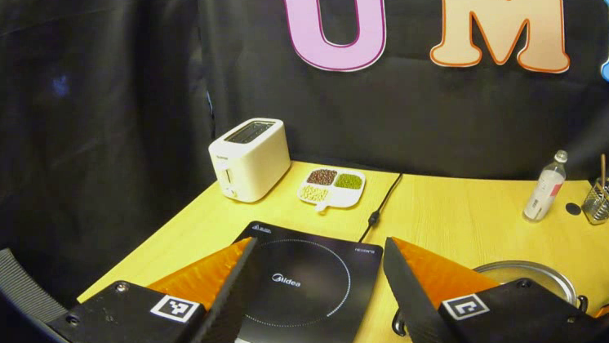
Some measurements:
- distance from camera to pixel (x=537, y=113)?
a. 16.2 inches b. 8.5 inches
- a.
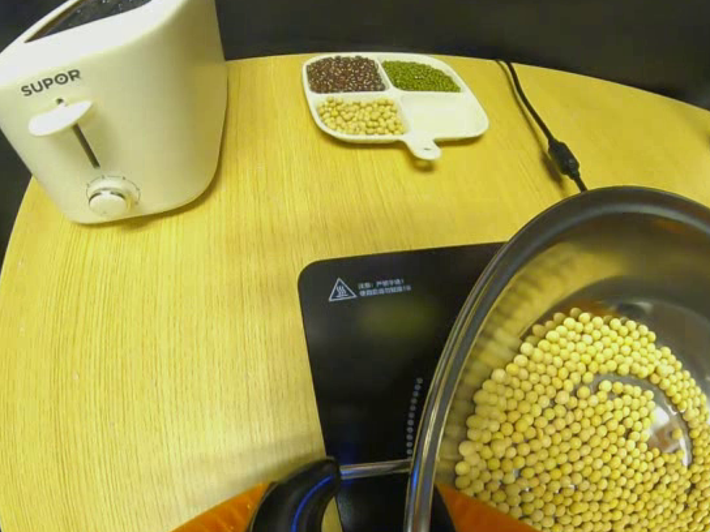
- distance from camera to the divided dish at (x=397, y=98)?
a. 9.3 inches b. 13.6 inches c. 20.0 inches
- b.
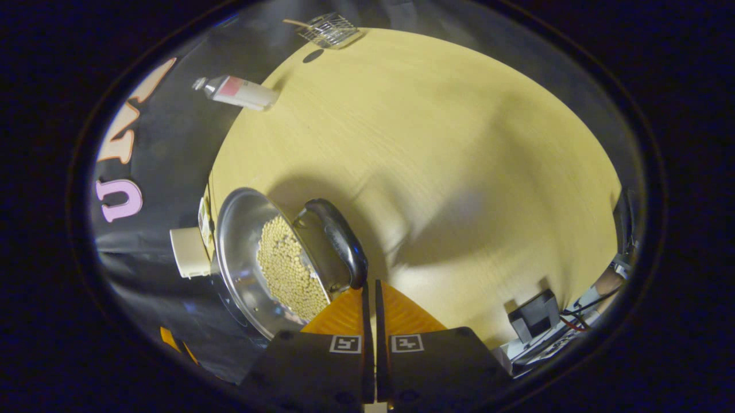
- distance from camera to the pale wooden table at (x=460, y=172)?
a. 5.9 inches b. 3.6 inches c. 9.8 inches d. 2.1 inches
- a.
